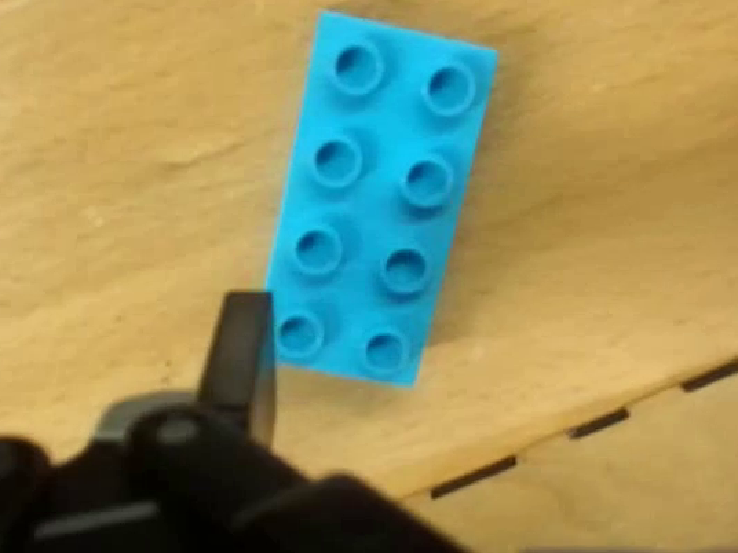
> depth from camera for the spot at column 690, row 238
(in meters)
approximately 0.195 meters
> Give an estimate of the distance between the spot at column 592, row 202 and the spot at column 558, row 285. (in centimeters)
approximately 1.7 centimeters
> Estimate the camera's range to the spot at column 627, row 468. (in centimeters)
approximately 19.2 centimeters
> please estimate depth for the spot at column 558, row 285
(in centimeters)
approximately 19.7 centimeters
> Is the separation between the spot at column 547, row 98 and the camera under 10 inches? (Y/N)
Y
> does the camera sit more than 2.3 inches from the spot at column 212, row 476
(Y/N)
Y
